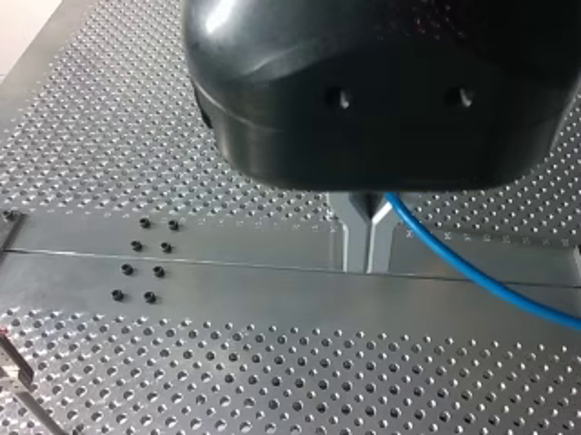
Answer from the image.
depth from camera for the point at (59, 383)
472 mm.
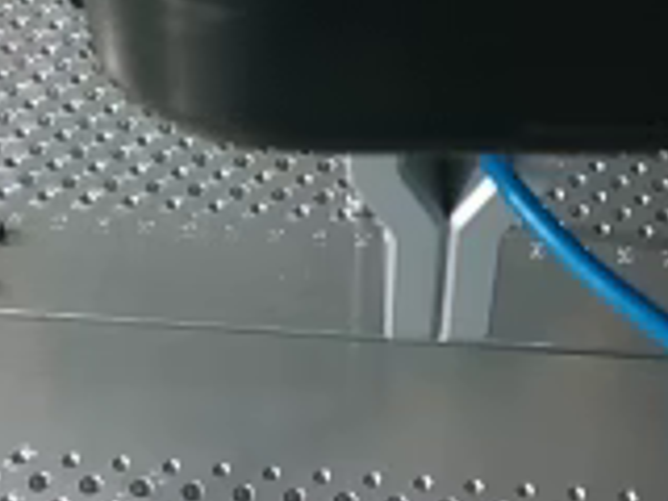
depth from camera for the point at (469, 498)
494 mm.
